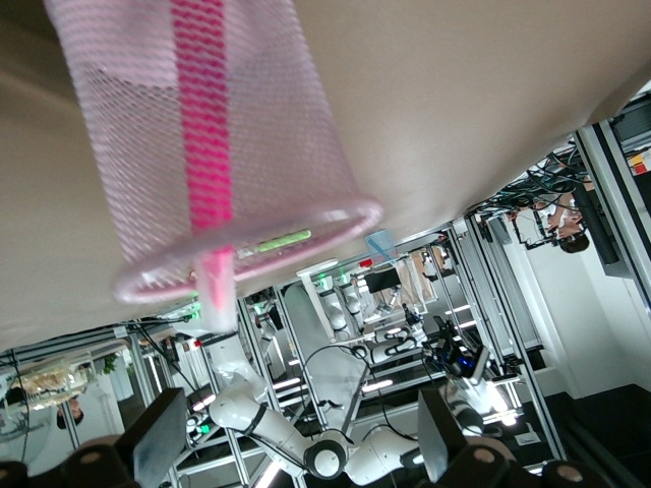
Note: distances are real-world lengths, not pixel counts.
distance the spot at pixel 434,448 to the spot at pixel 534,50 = 11.4in
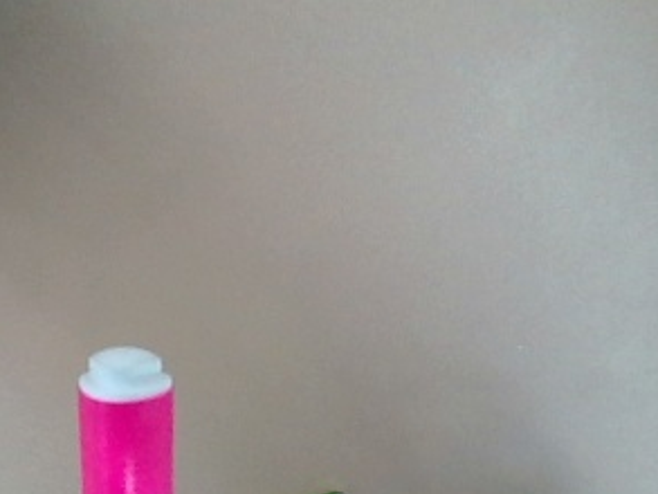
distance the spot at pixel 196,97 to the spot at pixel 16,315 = 6.1in
